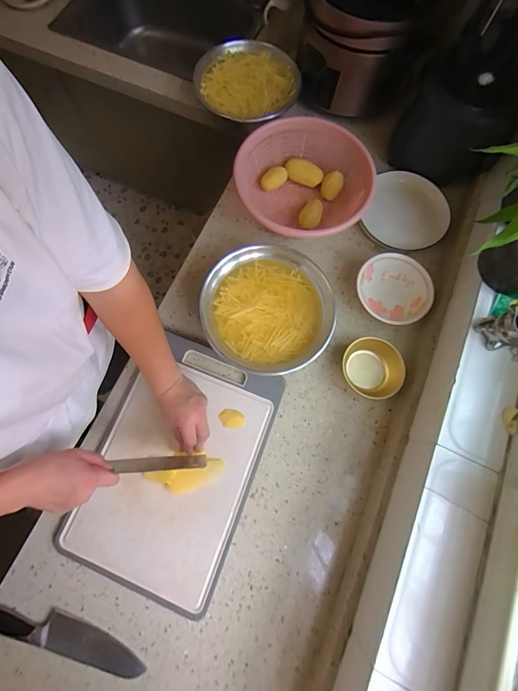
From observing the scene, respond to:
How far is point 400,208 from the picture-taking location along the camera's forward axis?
2.736ft

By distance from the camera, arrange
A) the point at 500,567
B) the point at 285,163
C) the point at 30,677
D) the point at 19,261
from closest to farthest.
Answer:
the point at 19,261, the point at 500,567, the point at 30,677, the point at 285,163

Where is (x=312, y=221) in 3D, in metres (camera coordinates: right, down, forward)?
(0.119, -0.284, 0.782)

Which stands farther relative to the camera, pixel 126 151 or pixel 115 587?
pixel 126 151

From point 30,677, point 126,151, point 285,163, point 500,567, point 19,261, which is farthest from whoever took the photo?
point 126,151

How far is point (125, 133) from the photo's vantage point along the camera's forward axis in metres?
1.277

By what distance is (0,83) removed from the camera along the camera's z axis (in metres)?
0.210

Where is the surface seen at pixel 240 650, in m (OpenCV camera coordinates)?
(-0.033, 0.488, 0.645)

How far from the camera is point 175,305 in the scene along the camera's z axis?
747 mm

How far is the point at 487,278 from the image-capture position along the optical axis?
0.634 m

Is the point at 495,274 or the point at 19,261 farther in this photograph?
the point at 495,274

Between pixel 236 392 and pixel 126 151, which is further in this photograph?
pixel 126 151

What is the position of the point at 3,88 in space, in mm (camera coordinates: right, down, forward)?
(-175, -176, 212)

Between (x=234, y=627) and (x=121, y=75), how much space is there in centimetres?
123.3

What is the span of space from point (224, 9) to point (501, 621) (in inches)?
57.93

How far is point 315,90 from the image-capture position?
0.807 meters

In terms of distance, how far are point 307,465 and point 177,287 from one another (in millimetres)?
438

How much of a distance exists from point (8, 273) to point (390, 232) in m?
0.805

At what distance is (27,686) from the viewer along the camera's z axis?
24.00 inches

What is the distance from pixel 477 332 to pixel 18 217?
0.663 metres

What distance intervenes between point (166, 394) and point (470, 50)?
2.596 feet

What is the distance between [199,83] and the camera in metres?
0.761

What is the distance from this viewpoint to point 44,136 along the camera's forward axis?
258mm
